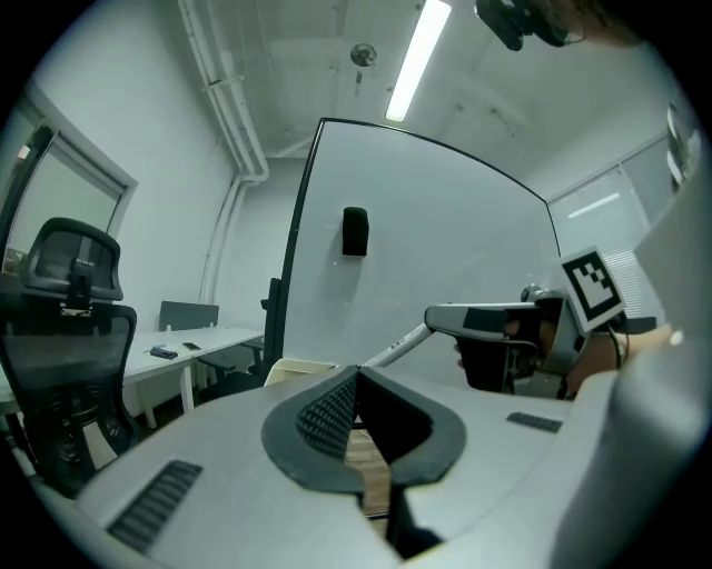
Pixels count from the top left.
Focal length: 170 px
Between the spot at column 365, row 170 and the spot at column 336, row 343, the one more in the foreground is the spot at column 336, row 343.
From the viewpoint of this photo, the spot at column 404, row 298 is 36.9 cm away.
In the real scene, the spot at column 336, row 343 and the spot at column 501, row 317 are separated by 29.2 cm, point to point.
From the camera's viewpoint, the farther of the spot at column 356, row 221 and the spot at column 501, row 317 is the spot at column 356, row 221.
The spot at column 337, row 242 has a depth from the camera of 36.9 cm.
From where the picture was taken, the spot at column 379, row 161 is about 42.1 cm away.
